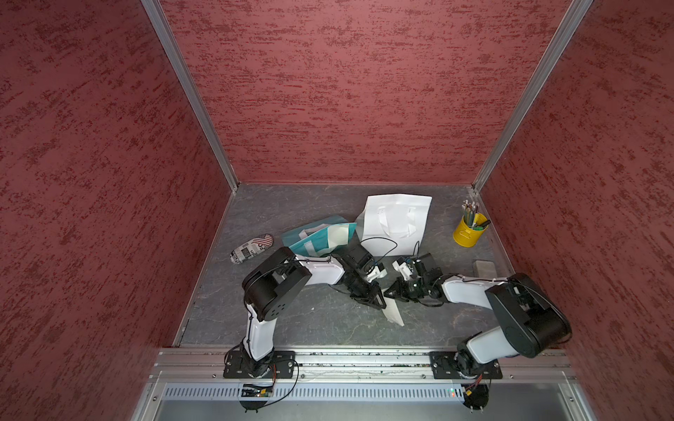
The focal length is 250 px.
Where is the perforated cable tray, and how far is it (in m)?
(170, 392), 0.715 m
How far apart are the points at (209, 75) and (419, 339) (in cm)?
112.0
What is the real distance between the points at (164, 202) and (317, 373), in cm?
69.4
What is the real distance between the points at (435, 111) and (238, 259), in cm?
93.0
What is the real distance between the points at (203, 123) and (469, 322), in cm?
120.6
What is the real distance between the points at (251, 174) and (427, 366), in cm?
105.7
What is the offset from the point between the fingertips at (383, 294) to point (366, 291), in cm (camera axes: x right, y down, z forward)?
-6.8, -4.3, -9.5
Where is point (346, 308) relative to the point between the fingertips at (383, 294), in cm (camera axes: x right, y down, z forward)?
-13.1, 4.0, -2.3
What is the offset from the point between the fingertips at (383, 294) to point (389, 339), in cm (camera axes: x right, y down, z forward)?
0.4, 11.4, -8.4
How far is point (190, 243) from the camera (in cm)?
92.0
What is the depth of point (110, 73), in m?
0.61
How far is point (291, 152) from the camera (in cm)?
112.0
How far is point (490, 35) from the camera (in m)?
0.78
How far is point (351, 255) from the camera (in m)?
0.78
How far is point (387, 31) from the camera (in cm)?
76.2
